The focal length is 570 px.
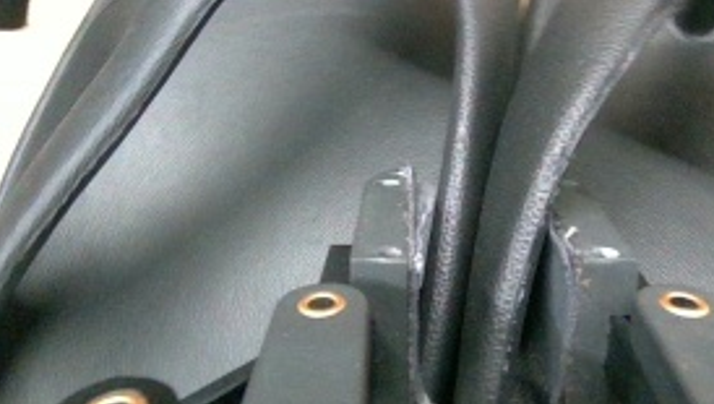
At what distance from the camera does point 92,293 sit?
169mm

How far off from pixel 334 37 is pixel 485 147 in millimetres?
104

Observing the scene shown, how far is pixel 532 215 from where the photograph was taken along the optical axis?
0.275 ft

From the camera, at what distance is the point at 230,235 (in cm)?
17.0

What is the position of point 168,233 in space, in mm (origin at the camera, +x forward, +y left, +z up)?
(174, 55, -9)

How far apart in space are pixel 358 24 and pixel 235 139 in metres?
0.054

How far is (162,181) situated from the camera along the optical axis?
17.8 cm

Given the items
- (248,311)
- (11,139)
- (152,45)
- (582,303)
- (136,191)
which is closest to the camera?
(582,303)

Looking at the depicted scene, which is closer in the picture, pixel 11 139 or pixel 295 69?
pixel 295 69

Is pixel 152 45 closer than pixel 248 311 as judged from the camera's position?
Yes

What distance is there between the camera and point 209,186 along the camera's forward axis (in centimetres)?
17.7

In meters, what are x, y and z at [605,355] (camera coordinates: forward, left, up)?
(0.074, -0.034, -0.021)

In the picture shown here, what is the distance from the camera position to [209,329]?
0.157m

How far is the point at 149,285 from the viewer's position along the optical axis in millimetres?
170

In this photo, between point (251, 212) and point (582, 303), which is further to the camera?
point (251, 212)

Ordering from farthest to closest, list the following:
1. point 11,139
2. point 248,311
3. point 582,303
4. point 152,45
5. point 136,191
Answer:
1. point 11,139
2. point 136,191
3. point 248,311
4. point 152,45
5. point 582,303

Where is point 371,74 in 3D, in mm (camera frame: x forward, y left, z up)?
(177, -5, 40)

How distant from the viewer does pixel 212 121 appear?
0.602 feet

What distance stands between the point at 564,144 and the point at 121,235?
13.6 cm

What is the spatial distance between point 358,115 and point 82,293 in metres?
0.092

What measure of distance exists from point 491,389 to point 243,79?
0.136m

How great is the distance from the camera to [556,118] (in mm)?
83

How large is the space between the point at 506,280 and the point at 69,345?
128 millimetres
